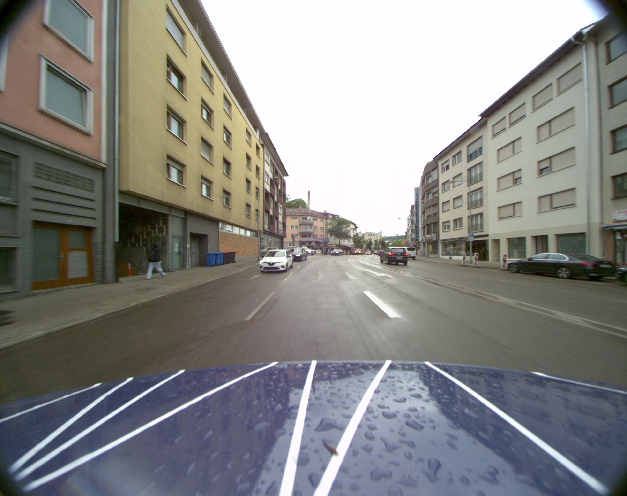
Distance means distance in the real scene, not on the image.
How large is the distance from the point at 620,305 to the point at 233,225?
22.8 metres

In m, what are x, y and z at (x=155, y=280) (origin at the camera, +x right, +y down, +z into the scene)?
(-7.96, 1.49, 10.98)

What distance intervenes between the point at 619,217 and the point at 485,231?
35.8 feet

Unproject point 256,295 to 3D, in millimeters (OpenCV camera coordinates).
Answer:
(-2083, 1617, 7856)

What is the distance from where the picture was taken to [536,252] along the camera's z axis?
754 inches

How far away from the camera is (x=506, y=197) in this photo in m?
21.6

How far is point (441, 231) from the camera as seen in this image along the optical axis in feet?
109

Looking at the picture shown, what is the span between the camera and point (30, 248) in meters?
6.86

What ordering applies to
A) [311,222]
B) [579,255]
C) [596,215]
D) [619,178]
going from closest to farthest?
[619,178] < [596,215] < [579,255] < [311,222]

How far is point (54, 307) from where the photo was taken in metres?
6.42

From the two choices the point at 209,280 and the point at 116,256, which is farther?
the point at 209,280

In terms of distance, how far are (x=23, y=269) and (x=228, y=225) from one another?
1406 centimetres

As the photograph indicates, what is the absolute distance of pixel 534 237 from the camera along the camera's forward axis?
62.6 feet

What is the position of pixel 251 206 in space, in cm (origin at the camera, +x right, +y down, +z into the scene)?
(-729, -499, 2536)

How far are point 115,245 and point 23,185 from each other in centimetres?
327

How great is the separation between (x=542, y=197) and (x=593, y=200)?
3.60m

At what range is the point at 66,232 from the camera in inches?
316

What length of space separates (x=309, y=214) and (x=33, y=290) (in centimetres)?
6501

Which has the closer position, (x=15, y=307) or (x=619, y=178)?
(x=15, y=307)

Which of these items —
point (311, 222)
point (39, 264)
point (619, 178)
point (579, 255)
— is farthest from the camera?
point (311, 222)

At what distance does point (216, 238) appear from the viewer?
1826 centimetres

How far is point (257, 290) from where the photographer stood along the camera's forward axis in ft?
28.8

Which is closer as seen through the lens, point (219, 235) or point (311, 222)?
point (219, 235)
